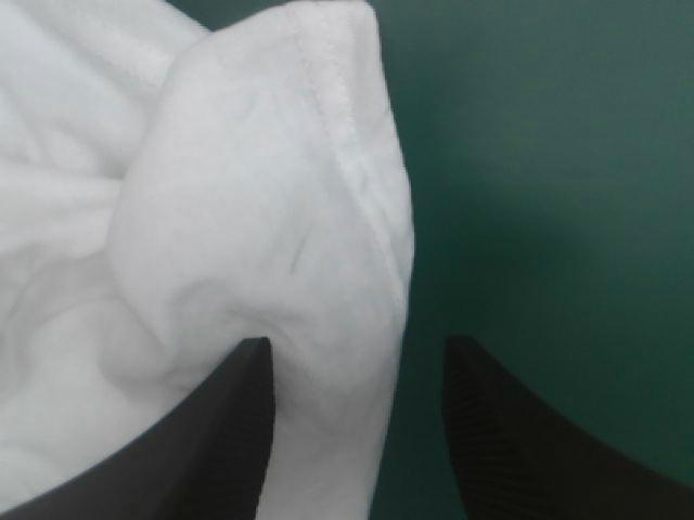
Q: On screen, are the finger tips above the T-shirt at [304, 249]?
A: no
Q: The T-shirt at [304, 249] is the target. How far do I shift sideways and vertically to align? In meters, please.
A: 0.011 left / 0.025 up
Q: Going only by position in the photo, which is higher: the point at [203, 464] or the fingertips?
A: the fingertips
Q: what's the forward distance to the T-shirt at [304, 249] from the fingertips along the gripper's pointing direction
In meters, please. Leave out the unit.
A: 0.016
